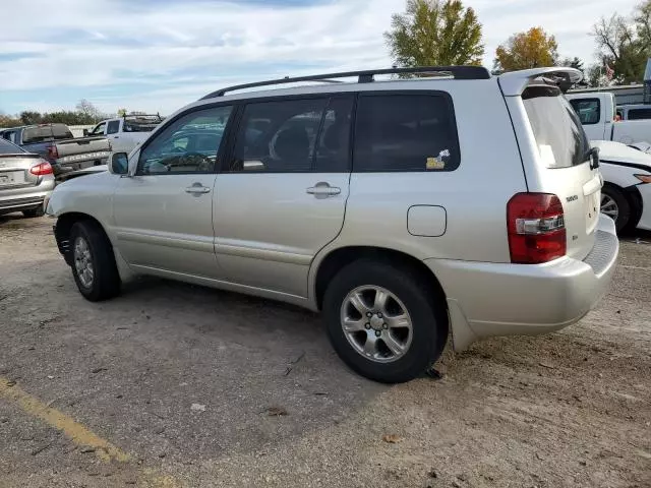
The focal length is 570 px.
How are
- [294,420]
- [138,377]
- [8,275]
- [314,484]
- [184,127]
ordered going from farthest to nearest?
[8,275], [184,127], [138,377], [294,420], [314,484]

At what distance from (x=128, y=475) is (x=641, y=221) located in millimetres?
6540

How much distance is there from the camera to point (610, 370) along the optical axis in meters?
3.54

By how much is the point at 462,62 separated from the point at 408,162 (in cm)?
5067

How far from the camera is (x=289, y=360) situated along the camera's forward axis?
3.87m

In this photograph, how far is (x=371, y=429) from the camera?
2996 mm

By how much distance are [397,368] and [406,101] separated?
5.14 feet

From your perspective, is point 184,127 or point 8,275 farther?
point 8,275

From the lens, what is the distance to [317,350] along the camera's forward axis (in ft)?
13.2

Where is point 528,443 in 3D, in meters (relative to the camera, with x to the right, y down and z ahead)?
(1.00, 0.99, 2.82)

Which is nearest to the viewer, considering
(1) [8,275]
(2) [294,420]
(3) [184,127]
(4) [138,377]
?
(2) [294,420]

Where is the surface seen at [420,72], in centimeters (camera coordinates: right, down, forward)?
(59, -106, 352)

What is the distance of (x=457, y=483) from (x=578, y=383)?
1.27 meters

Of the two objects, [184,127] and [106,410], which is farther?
[184,127]

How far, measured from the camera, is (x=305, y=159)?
364 cm

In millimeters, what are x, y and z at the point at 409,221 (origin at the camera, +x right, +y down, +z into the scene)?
(460, -125, 3115)

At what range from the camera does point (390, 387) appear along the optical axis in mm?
3414

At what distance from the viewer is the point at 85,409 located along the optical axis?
3.28m

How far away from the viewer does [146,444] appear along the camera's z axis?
9.55 ft

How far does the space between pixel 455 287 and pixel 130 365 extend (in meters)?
2.24

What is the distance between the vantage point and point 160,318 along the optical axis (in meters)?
4.75

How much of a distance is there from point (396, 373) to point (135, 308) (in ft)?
8.76

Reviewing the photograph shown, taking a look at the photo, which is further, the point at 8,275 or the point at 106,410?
the point at 8,275
